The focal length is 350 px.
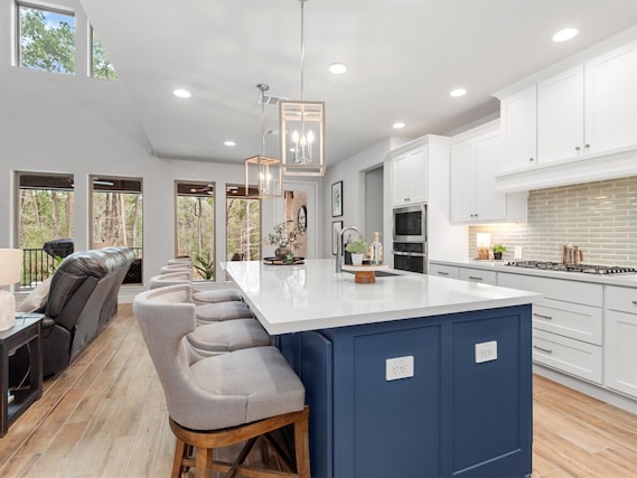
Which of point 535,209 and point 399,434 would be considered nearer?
point 399,434

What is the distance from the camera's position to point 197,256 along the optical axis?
22.9 feet

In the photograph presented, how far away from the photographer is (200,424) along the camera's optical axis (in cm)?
121

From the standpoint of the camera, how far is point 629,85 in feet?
7.82

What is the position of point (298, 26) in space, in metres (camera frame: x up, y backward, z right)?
(1.49, -2.47, -0.14)

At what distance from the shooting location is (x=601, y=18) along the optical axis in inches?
89.5

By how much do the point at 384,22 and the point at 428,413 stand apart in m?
2.41

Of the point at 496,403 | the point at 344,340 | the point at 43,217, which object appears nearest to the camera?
the point at 344,340

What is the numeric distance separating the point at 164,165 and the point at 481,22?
226 inches

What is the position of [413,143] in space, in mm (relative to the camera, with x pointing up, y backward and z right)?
(1239, -4523, 1244)

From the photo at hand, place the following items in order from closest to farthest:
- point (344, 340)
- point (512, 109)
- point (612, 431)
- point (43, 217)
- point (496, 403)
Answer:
1. point (344, 340)
2. point (496, 403)
3. point (612, 431)
4. point (512, 109)
5. point (43, 217)

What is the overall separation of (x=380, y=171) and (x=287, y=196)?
221cm

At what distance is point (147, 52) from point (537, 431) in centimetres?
382

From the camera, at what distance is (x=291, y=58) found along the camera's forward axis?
9.52ft

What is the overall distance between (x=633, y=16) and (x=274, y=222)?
19.8ft

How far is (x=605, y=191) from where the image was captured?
9.40 ft

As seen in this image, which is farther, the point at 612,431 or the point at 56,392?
the point at 56,392

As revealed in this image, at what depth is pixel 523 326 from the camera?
5.15 feet

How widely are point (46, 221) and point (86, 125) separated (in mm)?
1707

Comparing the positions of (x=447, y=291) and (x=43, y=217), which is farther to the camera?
(x=43, y=217)

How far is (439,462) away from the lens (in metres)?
1.38

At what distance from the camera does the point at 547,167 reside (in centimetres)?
294

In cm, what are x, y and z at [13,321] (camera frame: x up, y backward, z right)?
(-55, -243, -202)
